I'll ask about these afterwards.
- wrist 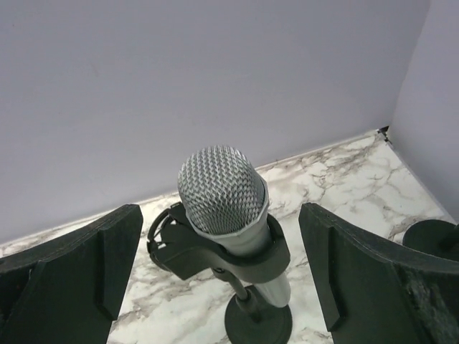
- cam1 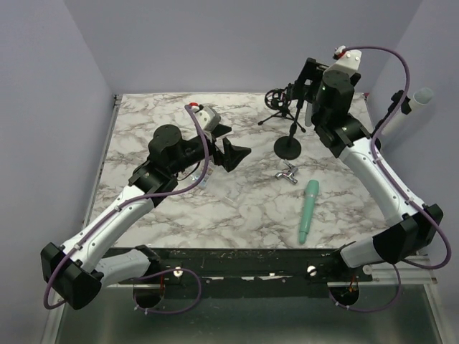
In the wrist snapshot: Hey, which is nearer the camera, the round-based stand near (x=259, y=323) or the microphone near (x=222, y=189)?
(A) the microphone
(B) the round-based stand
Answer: A
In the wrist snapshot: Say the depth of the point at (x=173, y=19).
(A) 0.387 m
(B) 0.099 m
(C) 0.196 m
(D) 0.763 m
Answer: A
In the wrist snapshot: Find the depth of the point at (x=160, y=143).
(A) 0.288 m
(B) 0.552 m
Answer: B
